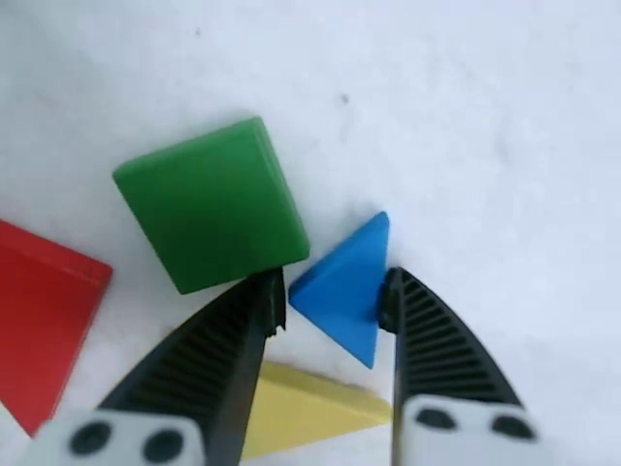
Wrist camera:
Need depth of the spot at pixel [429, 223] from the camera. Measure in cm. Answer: 11.1cm
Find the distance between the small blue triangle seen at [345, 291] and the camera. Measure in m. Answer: 0.116m
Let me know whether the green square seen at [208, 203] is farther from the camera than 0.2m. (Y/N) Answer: N
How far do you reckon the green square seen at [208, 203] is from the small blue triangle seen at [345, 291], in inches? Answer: 1.7in
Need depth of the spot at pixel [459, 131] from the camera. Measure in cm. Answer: 10.2cm
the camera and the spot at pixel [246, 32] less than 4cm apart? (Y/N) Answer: N
